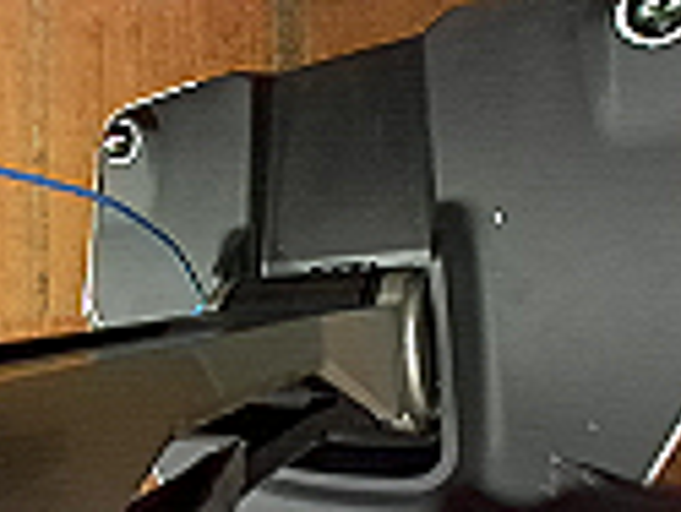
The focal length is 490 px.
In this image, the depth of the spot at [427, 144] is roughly 44.0 cm.
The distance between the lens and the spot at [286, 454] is 23.2 cm.
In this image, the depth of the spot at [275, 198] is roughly 52.0 cm.
